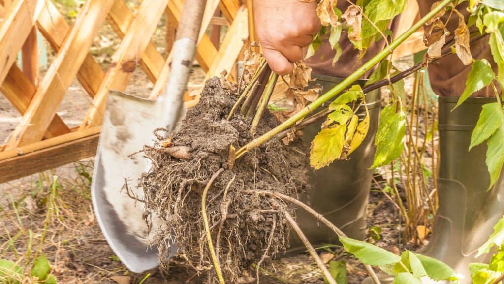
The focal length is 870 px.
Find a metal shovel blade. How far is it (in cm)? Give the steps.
Location: (121, 171)
Edges: (124, 94), (132, 270)
Size in pixels = sqrt((132 - 124)^2 + (270 - 94)^2) = 176 px
Actual size ≈ 28.9 cm
Distance = focal length * actual size / size in pixels = 870 * 28.9 / 176 = 142.9 cm
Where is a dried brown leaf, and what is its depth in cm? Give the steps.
Location: (462, 41)
Edges: (458, 11), (465, 64)
Size in pixels = sqrt((465 - 458)^2 + (64 - 11)^2) = 53 px
Actual size ≈ 7.0 cm
Distance = focal length * actual size / size in pixels = 870 * 7.0 / 53 = 114.9 cm
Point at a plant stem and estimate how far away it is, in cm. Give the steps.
Location: (264, 102)
Edges: (251, 134), (275, 73)
Size in pixels = sqrt((275 - 251)^2 + (134 - 73)^2) = 66 px
Actual size ≈ 9.3 cm
Distance = focal length * actual size / size in pixels = 870 * 9.3 / 66 = 122.6 cm
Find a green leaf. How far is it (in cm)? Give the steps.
Location: (390, 136)
Edges: (383, 165), (396, 105)
Size in pixels = sqrt((396 - 383)^2 + (165 - 105)^2) = 61 px
Actual size ≈ 8.4 cm
Distance = focal length * actual size / size in pixels = 870 * 8.4 / 61 = 119.8 cm
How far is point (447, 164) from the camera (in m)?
1.409
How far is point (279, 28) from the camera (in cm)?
117.9
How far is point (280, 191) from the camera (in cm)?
122.5
